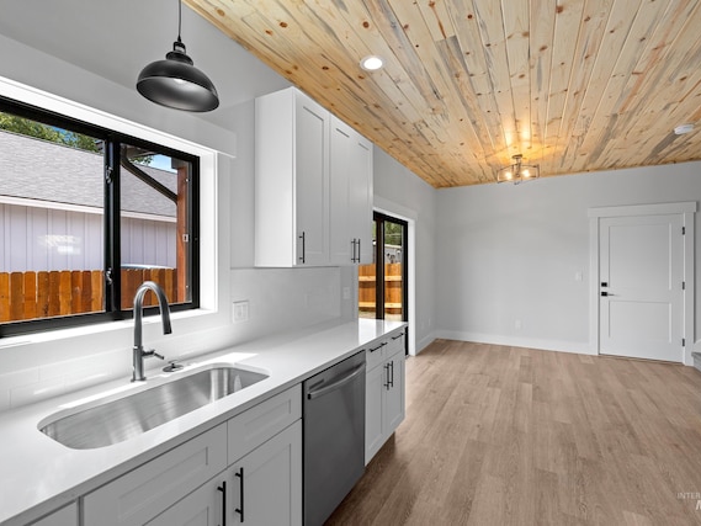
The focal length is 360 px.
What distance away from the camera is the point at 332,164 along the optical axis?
2.52 metres

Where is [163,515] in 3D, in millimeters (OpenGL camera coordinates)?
(-530, -715, -1030)

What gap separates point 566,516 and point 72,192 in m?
2.93

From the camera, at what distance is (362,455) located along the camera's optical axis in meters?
2.17

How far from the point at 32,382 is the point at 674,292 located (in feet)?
21.1

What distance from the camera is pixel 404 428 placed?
9.82ft

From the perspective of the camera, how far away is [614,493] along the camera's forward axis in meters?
2.16

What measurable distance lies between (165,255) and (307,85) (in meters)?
1.69

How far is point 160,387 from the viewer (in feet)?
4.98

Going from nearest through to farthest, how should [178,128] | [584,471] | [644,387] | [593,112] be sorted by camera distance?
1. [178,128]
2. [584,471]
3. [593,112]
4. [644,387]

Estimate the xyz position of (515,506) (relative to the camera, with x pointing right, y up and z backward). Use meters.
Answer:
(0.93, -1.38, -2.05)

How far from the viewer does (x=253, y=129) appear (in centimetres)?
233

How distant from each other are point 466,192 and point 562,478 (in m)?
4.56

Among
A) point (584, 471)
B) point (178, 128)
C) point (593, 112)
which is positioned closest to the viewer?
point (178, 128)

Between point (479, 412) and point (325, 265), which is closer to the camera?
point (325, 265)

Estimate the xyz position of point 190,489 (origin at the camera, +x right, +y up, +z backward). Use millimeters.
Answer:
(-486, -689, -1105)

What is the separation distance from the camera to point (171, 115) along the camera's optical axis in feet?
5.92

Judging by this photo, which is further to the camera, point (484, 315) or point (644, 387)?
point (484, 315)

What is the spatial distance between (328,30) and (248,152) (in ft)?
2.77

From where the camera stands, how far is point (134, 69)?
167 centimetres

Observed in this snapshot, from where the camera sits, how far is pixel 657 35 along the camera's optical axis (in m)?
2.10

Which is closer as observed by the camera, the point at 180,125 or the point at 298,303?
the point at 180,125

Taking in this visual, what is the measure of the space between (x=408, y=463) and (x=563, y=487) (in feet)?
3.10
